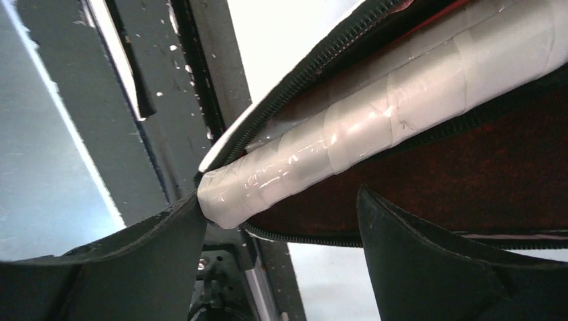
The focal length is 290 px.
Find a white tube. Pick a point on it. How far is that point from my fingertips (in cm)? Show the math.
Where the fingertips would meet: pixel (283, 193), depth ≈ 14.9 cm
White tube: pixel (512, 48), depth ≈ 9.5 cm
Forward = object depth - fingertip depth = 9.5 - 14.9 = -5.4 cm
Right of the fingertips ≈ 7.6 cm
Down from the fingertips ≈ -5.4 cm
Distance = √(forward² + right² + down²) = √((-5.4)² + 7.6² + (-5.4)²) = 10.8 cm
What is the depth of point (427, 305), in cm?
7.5
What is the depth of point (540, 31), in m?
0.092
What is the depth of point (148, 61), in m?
0.219
